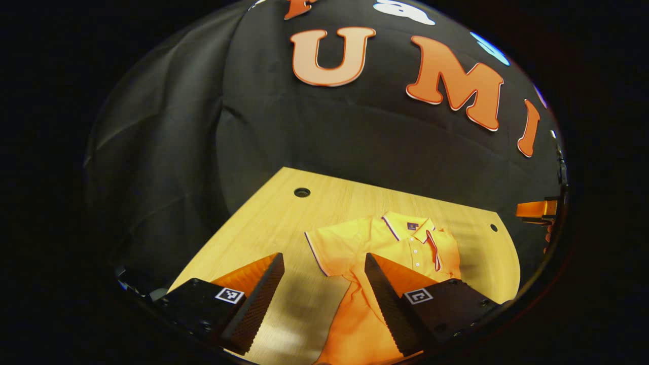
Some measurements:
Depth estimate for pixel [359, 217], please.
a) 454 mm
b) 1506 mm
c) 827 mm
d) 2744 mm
a

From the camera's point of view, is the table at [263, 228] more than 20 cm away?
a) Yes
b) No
a

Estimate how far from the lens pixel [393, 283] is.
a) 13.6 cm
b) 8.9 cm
b

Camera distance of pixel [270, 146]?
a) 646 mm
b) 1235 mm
a

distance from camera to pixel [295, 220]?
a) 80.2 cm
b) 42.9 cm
b

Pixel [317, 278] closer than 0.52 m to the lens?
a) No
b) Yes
b

